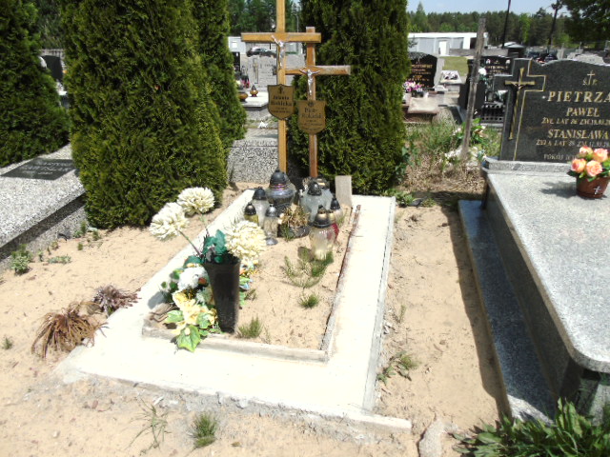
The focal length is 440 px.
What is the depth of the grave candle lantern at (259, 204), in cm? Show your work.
Edges: (254, 191), (263, 225)
Real span ≈ 23.1 cm
Span in pixels = √((263 − 254)² + (225 − 191)²) = 35 px
Depth = focal length × real span / span in pixels = 440 × 23.1 / 35 = 290.4 cm
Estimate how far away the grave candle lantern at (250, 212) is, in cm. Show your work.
Edges: (251, 201), (257, 223)
Real span ≈ 15.0 cm
Span in pixels = √((257 − 251)² + (223 − 201)²) = 23 px
Depth = focal length × real span / span in pixels = 440 × 15.0 / 23 = 287.0 cm
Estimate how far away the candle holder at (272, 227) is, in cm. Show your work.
Edges: (271, 203), (269, 245)
Real span ≈ 25.5 cm
Span in pixels = √((271 − 269)² + (245 − 203)²) = 42 px
Depth = focal length × real span / span in pixels = 440 × 25.5 / 42 = 267.1 cm
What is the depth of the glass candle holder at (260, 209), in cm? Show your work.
Edges: (254, 190), (263, 225)
Real span ≈ 23.7 cm
Span in pixels = √((263 − 254)² + (225 − 190)²) = 36 px
Depth = focal length × real span / span in pixels = 440 × 23.7 / 36 = 289.7 cm
